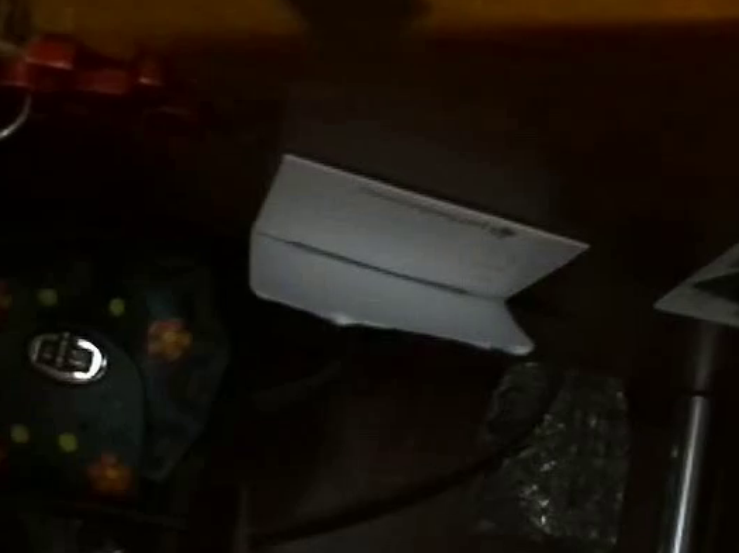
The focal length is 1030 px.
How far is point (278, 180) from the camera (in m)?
0.302
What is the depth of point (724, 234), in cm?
27.1
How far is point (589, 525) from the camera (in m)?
0.460
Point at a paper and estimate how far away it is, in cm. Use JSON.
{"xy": [414, 234], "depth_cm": 31.5}
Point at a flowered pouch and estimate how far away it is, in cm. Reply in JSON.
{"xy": [69, 377], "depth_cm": 34.3}
